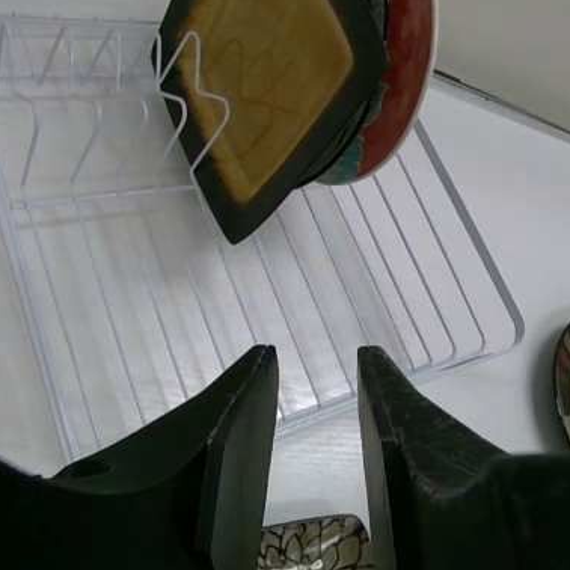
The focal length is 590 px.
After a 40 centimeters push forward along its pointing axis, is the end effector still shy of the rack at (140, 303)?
no
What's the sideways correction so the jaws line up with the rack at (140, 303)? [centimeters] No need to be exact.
The lateral move that lines the hand up with the rack at (140, 303) is 13 centimeters left.
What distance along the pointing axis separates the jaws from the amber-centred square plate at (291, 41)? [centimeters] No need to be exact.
Moving straight along its axis, the tool tip reaches the level of the amber-centred square plate at (291, 41) after 27 centimeters.
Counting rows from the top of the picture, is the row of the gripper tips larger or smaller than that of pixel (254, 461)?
The row number is smaller for the gripper tips.
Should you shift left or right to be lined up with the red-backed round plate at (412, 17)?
The side of the gripper that the red-backed round plate at (412, 17) is on is the right.
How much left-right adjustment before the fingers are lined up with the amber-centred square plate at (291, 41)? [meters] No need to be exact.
Compared with the fingertips, the amber-centred square plate at (291, 41) sits off to the side by 0.02 meters left.
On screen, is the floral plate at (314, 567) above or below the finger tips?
In the photo, the floral plate at (314, 567) is below the finger tips.
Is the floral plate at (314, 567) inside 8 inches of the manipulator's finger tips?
no
